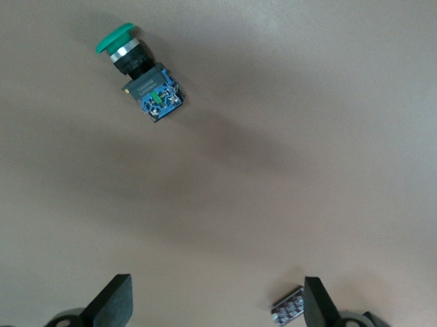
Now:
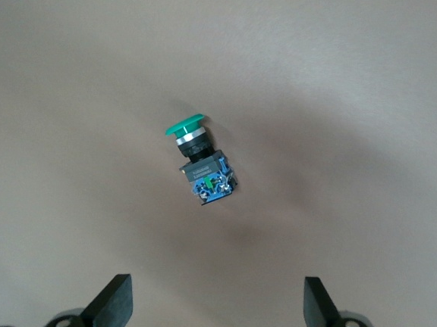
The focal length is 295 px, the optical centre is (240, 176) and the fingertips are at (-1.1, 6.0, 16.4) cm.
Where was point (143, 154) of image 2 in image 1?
[76, 81]
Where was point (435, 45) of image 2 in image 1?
out of view
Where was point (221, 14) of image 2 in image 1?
out of view
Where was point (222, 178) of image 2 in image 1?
[170, 89]
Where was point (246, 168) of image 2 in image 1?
[190, 78]
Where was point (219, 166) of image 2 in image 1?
[164, 78]
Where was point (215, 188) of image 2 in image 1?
[164, 102]
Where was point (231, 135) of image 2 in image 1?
[167, 44]
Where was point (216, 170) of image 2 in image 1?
[162, 82]
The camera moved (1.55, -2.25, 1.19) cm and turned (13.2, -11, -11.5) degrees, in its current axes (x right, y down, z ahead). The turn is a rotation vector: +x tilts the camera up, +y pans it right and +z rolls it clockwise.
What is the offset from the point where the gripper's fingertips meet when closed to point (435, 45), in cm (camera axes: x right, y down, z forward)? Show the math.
In image 1: out of view, so can't triangulate
Depth ≈ 22.7 cm
Right of the camera ≈ 15.2 cm
Down from the camera ≈ -10.3 cm
From the fingertips = (right, down, depth) - fingertips = (15.2, -10.3, 22.7) - (-1.1, 6.0, 16.4) = (16.3, -16.3, 6.3) cm
Would closing now pinch that exact spot? no
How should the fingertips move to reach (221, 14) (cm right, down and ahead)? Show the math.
In image 1: out of view, so can't triangulate
Depth ≈ 25.4 cm
Right of the camera ≈ -1.7 cm
Down from the camera ≈ -14.1 cm
From the fingertips = (right, down, depth) - fingertips = (-1.7, -14.1, 25.4) - (-1.1, 6.0, 16.4) = (-0.6, -20.1, 9.0) cm
Would closing now pinch that exact spot? no
